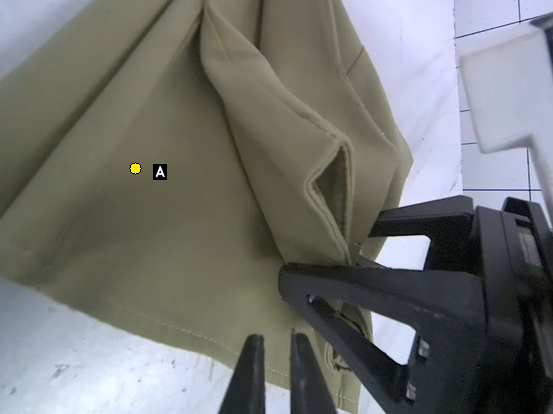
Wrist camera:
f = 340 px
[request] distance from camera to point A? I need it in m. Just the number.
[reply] 0.125
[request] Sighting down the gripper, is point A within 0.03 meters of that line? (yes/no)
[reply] no
